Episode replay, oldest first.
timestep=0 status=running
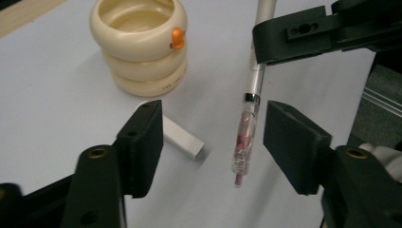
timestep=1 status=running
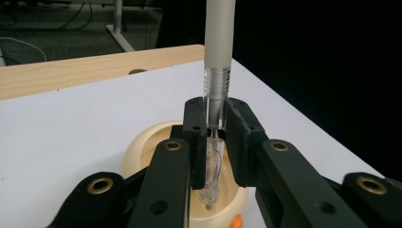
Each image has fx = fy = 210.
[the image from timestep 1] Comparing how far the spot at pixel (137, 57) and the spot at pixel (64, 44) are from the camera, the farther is the spot at pixel (64, 44).
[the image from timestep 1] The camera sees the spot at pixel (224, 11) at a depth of 9.2 centimeters.
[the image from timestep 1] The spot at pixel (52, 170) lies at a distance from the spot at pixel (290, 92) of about 66.6 centimeters.
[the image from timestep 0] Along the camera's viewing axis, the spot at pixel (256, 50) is 12.4 centimeters out.
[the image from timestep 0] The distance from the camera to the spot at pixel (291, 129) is 8.8 centimeters.
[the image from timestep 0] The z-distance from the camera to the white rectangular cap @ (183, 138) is 22.6 centimeters.
